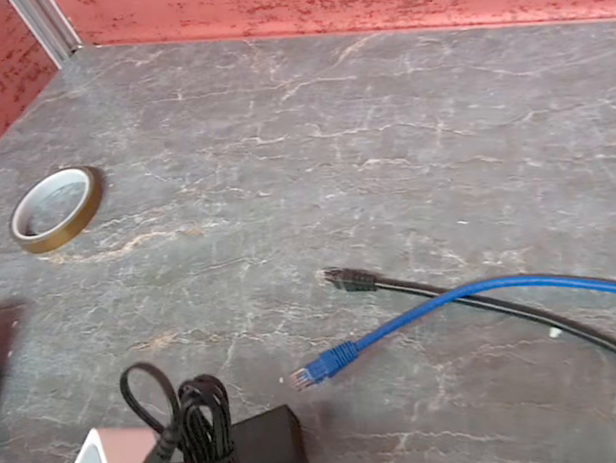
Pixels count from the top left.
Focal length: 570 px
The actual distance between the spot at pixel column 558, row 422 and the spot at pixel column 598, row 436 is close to 0.8 in.
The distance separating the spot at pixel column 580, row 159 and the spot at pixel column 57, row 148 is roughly 21.3 in.
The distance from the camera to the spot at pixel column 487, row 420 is 12.4 in.
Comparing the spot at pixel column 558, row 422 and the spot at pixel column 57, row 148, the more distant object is the spot at pixel column 57, row 148.
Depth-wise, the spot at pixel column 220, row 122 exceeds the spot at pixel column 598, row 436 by 11.1 in.
